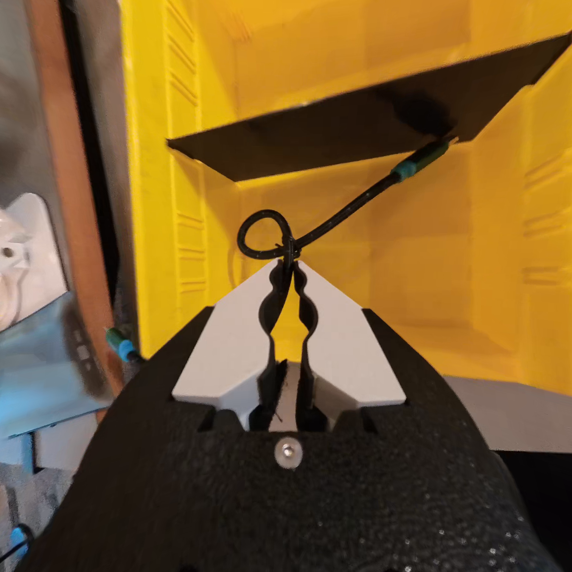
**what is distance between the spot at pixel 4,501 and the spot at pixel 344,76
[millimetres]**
Just about 3130 millimetres.

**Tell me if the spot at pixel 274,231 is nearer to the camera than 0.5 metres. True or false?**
True

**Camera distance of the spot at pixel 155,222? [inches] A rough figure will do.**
Close to 6 inches.

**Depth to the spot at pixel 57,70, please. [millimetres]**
It's roughly 263 millimetres from the lens.

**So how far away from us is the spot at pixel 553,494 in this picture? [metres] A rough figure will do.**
0.17 metres.

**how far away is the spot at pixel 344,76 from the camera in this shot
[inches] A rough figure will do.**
The depth is 8 inches.

